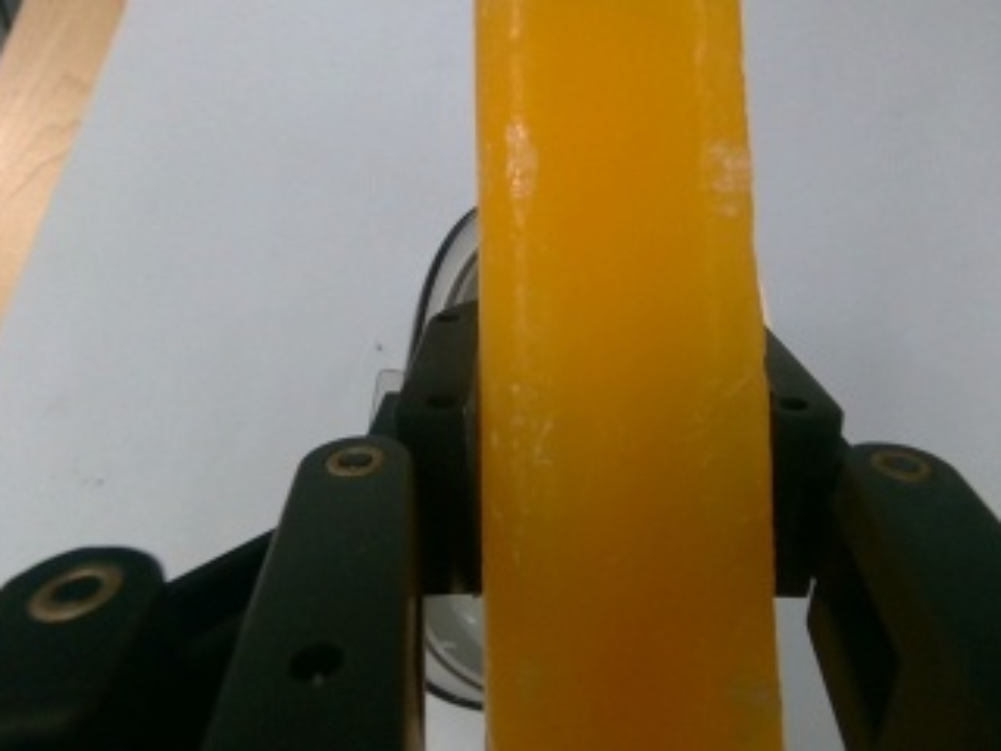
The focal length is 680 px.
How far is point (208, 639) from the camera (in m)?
0.067
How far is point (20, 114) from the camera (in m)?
0.266
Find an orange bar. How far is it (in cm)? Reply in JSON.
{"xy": [624, 430], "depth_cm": 7.4}
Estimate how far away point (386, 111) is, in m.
0.238
